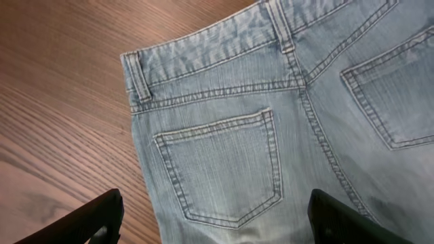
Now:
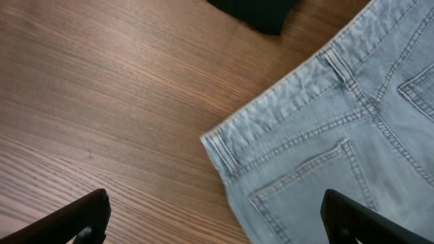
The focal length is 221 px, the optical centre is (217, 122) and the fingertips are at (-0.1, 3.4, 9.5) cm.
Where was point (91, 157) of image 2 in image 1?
[123, 133]
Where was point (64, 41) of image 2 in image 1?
[108, 15]
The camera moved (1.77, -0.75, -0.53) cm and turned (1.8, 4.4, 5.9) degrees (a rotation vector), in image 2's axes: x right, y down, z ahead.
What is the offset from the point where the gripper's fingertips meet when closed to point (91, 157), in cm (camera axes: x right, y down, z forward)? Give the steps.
In image 1: (123, 133)
Lens distortion: small
Corrected for the turn = (123, 133) rotated by (-1.8, -4.4, -5.9) degrees = (104, 151)
Shift in x = 104 - 91 = 13 px
Pixels from centre = 104 - 217 = -113 px
Depth = (focal length × move right - pixels from centre × move ahead) / shift = (221 × 1.77 - (-113) × (-0.53)) / 13 = (391.17 - 59.89) / 13 = 331.28 / 13 = 25.5 cm
Right of the camera = (x - centre x) × depth / focal length = (91 - 217) × 25.5 / 221 = -14.5 cm
Down from the camera = (y - centre y) × depth / focal length = (157 - 122) × 25.5 / 221 = 4.0 cm
Offset = (right, down, depth) - fingertips = (-14.5, 4.0, 25.5) - (-0.1, 3.4, 9.5) = (-14.4, 0.6, 16.0) cm
Would closing now pinch that exact spot? no
